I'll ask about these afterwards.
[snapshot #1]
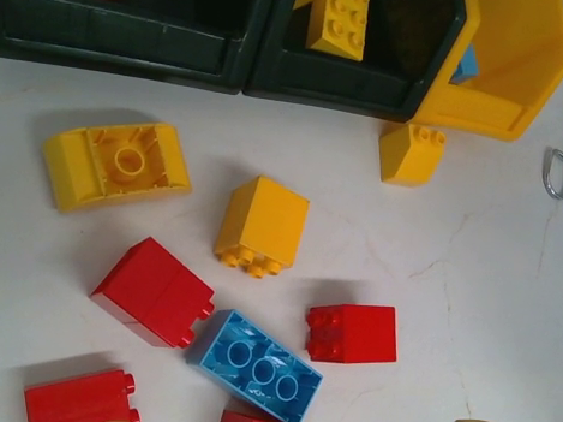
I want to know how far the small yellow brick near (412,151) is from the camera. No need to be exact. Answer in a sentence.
The z-distance from the camera to the small yellow brick near (412,151) is 12 in.
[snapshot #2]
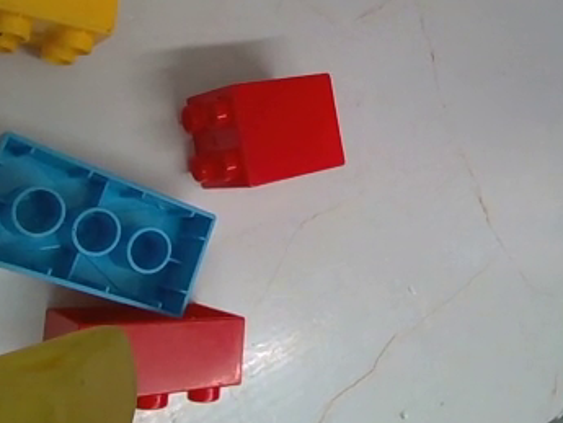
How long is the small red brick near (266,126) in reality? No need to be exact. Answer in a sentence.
At full length, the small red brick near (266,126) measures close to 2 in.
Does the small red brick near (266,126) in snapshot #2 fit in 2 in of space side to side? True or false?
True
